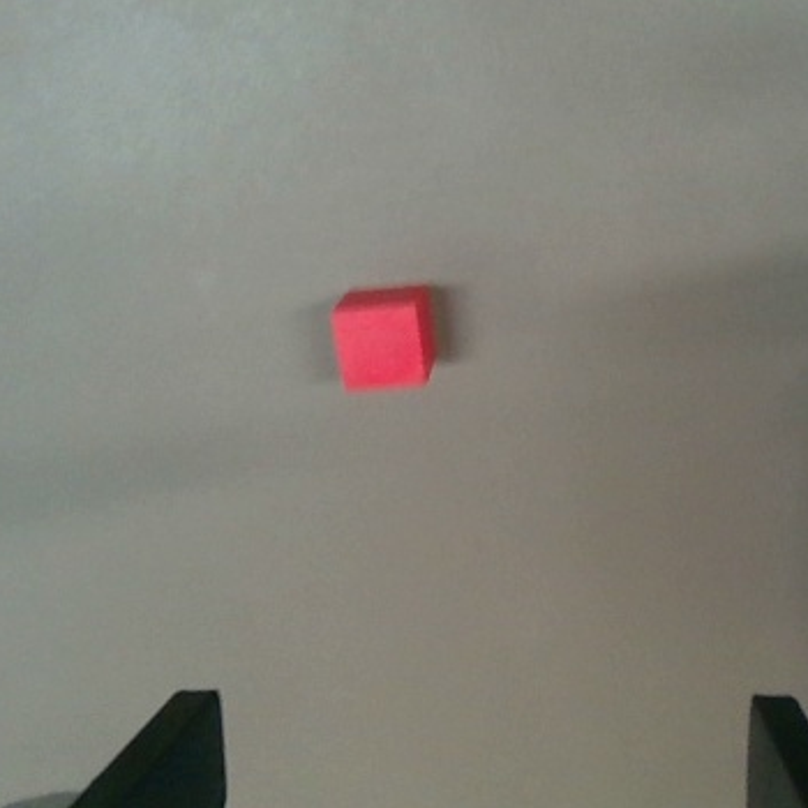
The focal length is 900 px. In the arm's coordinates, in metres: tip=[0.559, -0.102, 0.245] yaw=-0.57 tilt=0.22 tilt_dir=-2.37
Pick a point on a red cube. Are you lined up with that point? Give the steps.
Red cube: pixel (384, 340)
Spot straight below the gripper: (543, 390)
Offset right in the image ≈ -0.064 m
Offset up in the image ≈ 0.031 m
Image right, in the arm's axes = (cos(yaw), sin(yaw)) = (cos(-0.57), sin(-0.57)) = (0.842, -0.540)
Image up, in the arm's axes = (-sin(yaw), cos(yaw)) = (0.540, 0.842)
Move = offset right × image right + offset up × image up = -0.064 × (0.842, -0.540) + 0.031 × (0.540, 0.842) = (-0.037, 0.061) m
New position = tip + move = (0.559, -0.102) + (-0.037, 0.061) = (0.522, -0.041) m
Length of the move = √((-0.037)² + 0.061²) = 0.071 m
Lined up (within 0.02 m)? 0.071 ≥ 0.02, so no
